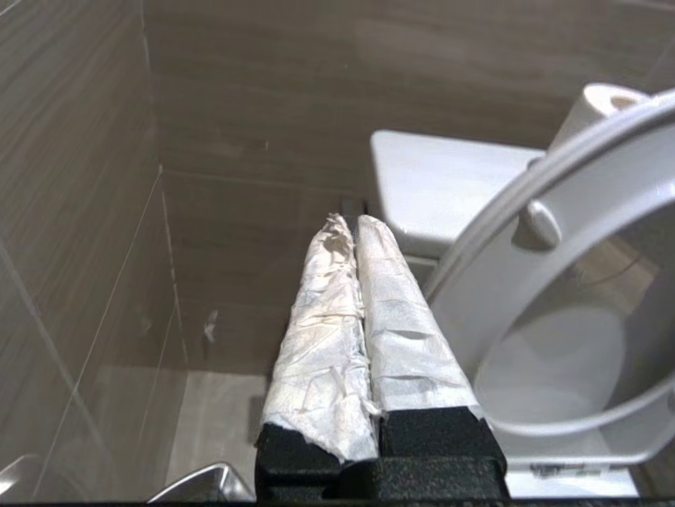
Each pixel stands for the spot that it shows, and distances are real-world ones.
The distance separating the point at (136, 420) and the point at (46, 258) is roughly 16.7 inches.
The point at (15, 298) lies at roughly 11.5 inches from the camera.
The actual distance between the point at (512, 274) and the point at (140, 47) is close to 18.6 inches.
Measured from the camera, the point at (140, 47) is 20.4 inches away.
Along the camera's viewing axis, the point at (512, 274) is 15.4 inches out.
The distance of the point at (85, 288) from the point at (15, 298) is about 4.9 inches.
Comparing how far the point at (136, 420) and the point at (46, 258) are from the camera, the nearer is the point at (46, 258).
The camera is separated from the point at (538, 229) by 14.2 inches.
